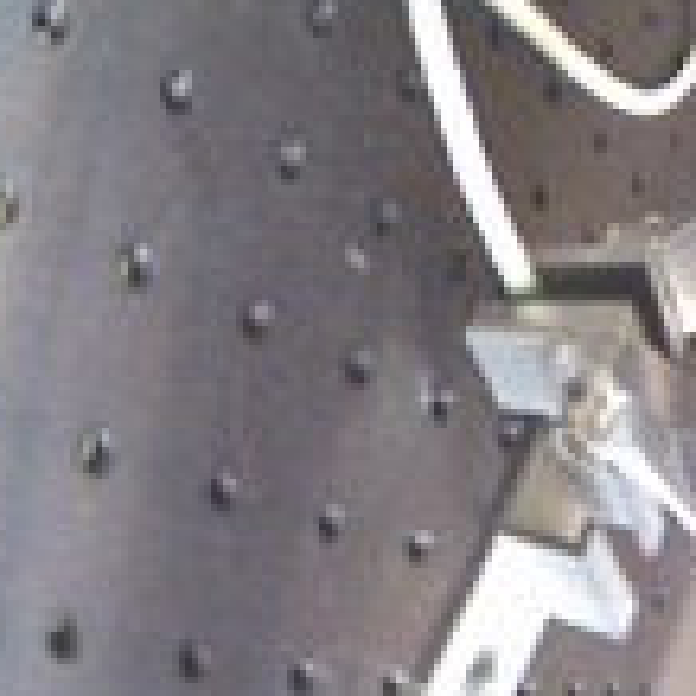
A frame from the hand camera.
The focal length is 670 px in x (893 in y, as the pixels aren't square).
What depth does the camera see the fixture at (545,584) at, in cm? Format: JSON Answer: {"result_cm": 16.1}
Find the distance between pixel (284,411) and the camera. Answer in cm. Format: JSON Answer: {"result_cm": 12.7}
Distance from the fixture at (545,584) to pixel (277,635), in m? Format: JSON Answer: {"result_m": 0.073}
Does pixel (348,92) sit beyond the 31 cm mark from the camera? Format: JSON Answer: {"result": false}
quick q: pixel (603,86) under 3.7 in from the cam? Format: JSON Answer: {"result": false}
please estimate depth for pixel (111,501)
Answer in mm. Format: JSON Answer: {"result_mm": 107}
